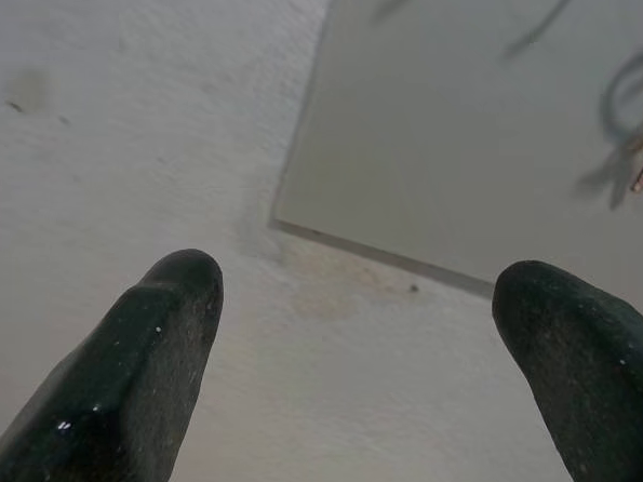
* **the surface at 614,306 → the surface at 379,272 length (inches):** 7
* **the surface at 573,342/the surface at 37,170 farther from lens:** surface at 37,170
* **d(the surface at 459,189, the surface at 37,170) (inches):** 9
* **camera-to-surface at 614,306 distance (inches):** 3
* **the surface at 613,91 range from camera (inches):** 8
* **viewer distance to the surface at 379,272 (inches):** 10
